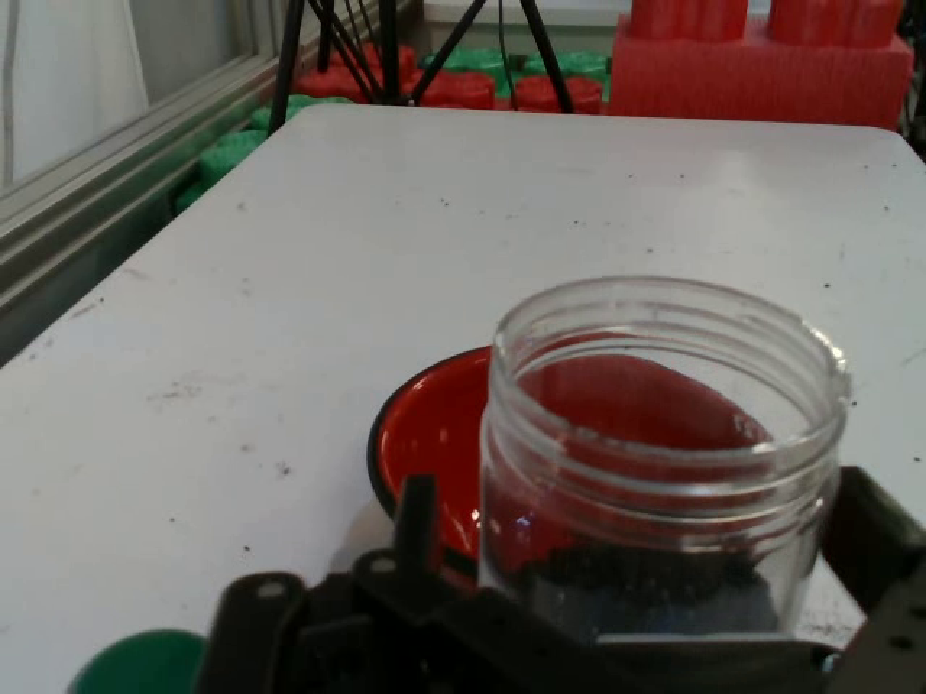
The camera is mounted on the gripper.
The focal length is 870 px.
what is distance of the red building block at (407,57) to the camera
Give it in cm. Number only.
134.1
